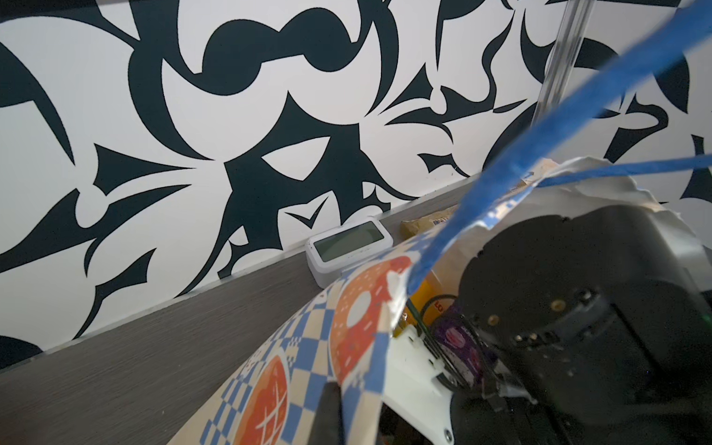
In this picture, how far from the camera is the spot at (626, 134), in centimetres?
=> ~67.9 centimetres
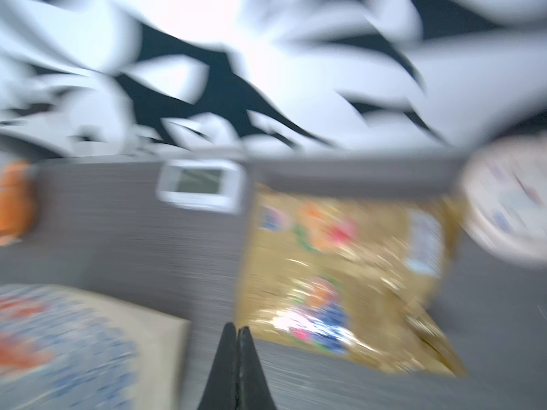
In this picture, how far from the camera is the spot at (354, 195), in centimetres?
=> ~37.3 centimetres
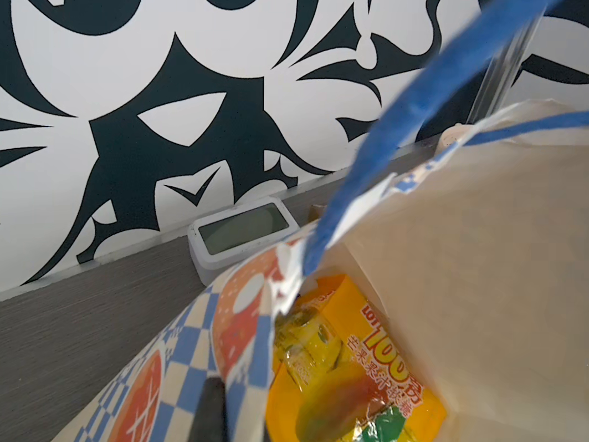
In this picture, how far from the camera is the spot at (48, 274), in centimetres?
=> ~47.1 centimetres
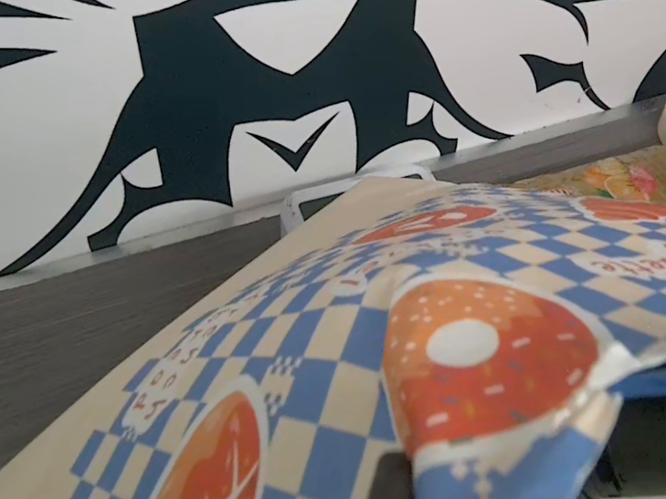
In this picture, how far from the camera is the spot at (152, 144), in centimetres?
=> ~52.4 centimetres
